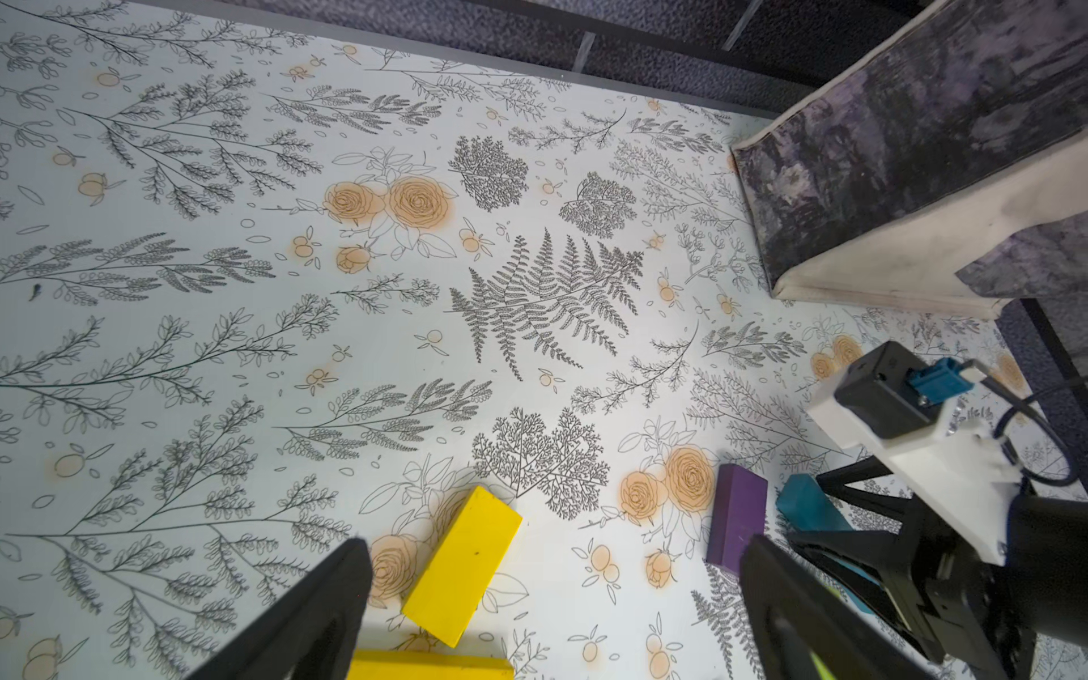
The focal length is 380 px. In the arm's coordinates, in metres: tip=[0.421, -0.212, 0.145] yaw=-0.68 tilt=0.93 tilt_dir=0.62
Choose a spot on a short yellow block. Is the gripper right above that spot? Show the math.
Short yellow block: at (447, 593)
Where the gripper would land: (474, 535)
Offset right in the image ~ -0.011 m
Offset up in the image ~ -0.023 m
Image right, in the arm's axes = (cos(yaw), sin(yaw)) = (cos(-0.68), sin(-0.68)) = (0.778, -0.629)
Image up, in the arm's axes = (-sin(yaw), cos(yaw)) = (0.629, 0.778)
Move = offset right * image right + offset up * image up = -0.011 * (0.778, -0.629) + (-0.023) * (0.629, 0.778) = (-0.023, -0.011) m
New position = tip + move = (0.421, -0.212) + (-0.023, -0.011) = (0.398, -0.223) m
Length of the move = sqrt((-0.023)**2 + (-0.011)**2) = 0.025 m
Lined up (within 0.02 m)? 0.025 >= 0.02, so no
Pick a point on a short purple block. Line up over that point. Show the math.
Short purple block: at (738, 518)
Where the gripper would land: (474, 535)
Offset right in the image ~ 0.167 m
Offset up in the image ~ 0.007 m
Image right, in the arm's axes = (cos(yaw), sin(yaw)) = (cos(-0.68), sin(-0.68)) = (0.778, -0.629)
Image up, in the arm's axes = (-sin(yaw), cos(yaw)) = (0.629, 0.778)
Move = offset right * image right + offset up * image up = 0.167 * (0.778, -0.629) + 0.007 * (0.629, 0.778) = (0.134, -0.100) m
New position = tip + move = (0.421, -0.212) + (0.134, -0.100) = (0.555, -0.312) m
Length of the move = sqrt(0.134**2 + (-0.100)**2) = 0.167 m
Lined up already (within 0.02 m)? 0.167 >= 0.02, so no
